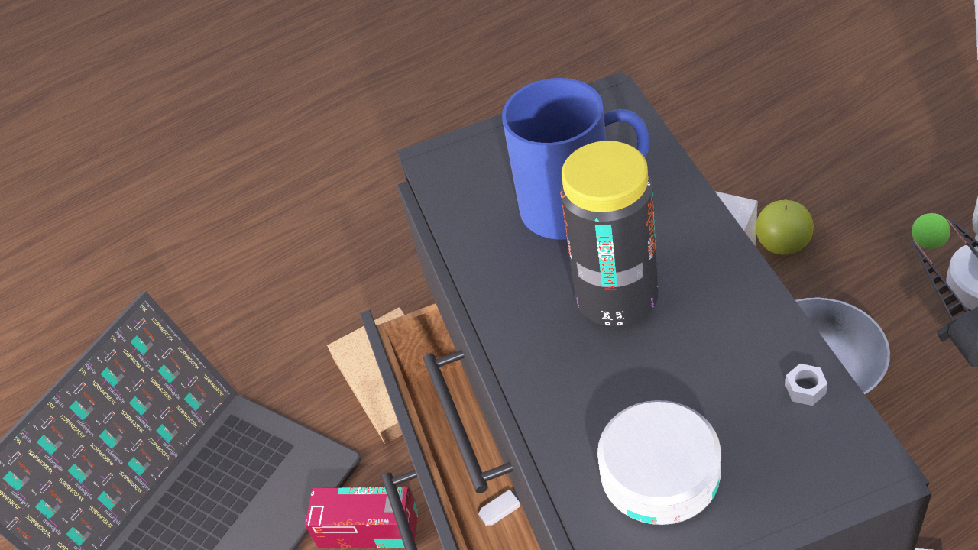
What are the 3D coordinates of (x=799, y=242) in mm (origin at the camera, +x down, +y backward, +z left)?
(-44, -1480, -422)

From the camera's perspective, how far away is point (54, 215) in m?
1.814

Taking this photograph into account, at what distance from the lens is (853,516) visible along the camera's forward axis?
739mm

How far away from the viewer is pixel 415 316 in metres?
1.178

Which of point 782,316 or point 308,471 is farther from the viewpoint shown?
point 308,471

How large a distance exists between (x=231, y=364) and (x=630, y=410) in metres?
0.898

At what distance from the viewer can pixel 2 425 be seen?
5.041 feet

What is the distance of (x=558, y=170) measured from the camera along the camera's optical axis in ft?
2.897

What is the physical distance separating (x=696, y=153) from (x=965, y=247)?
0.419m

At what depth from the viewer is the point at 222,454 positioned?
4.697 feet

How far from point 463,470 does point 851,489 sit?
506mm

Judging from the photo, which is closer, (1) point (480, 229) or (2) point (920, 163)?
(1) point (480, 229)

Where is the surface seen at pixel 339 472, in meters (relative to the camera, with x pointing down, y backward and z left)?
(0.252, -1.387, 0.190)

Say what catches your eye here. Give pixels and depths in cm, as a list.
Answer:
- jar (610, 232): 78.5 cm
- ball (931, 231): 127.6 cm

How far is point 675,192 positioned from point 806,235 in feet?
1.917

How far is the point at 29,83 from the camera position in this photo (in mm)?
2075

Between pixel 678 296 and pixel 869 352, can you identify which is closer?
pixel 678 296

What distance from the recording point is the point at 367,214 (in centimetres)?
170.3
